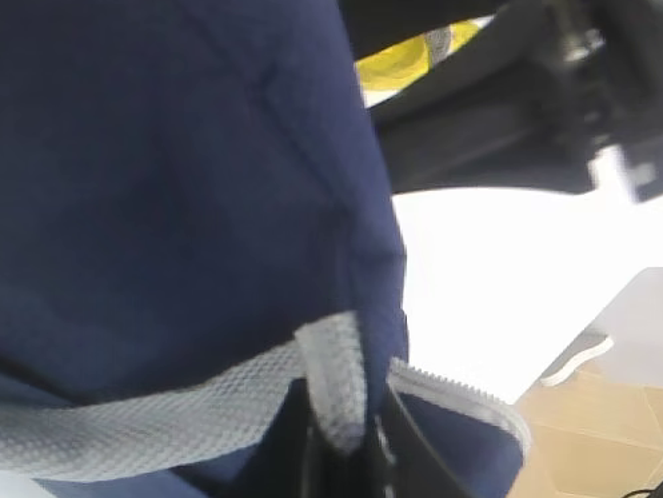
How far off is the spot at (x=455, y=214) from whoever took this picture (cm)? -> about 38.6 cm
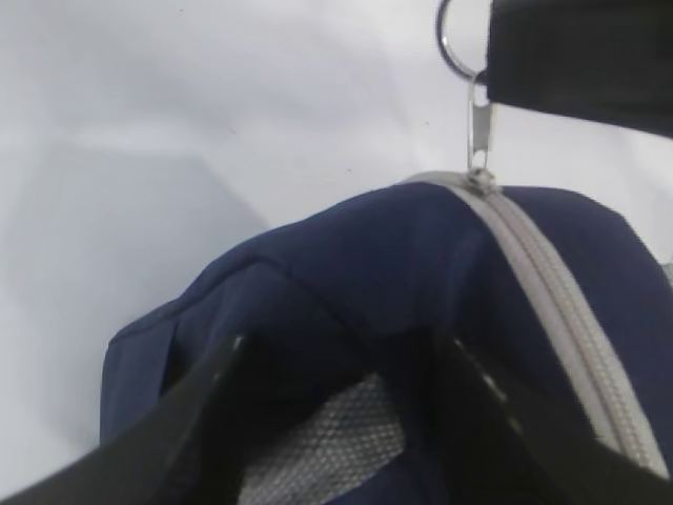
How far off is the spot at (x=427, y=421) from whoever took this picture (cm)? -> about 10.9 cm
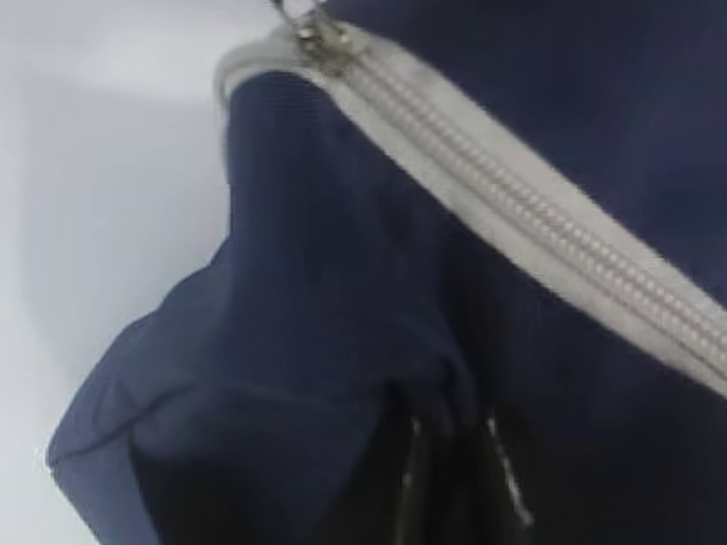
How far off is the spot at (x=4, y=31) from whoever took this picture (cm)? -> about 34.2 cm
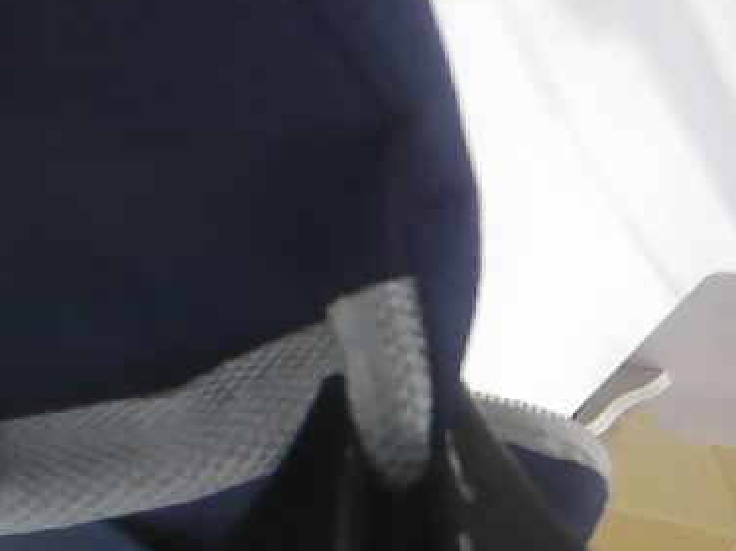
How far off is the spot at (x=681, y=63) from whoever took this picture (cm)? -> about 50.7 cm
